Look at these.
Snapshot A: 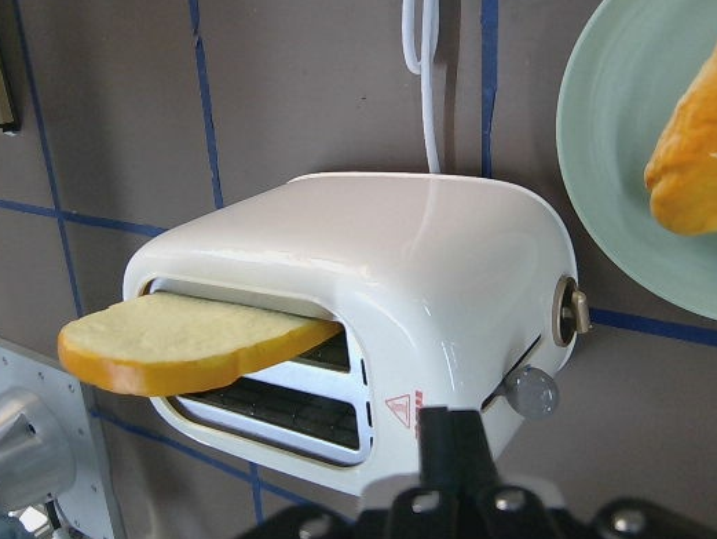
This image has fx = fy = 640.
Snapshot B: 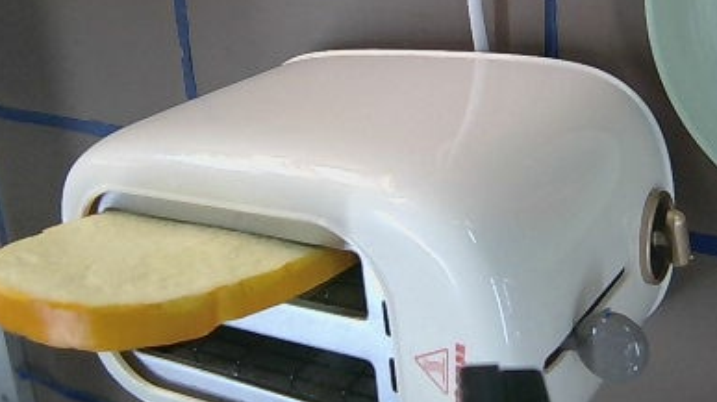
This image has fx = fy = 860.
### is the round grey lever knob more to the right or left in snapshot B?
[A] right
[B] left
[A]

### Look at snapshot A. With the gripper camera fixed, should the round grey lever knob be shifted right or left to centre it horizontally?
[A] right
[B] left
[B]

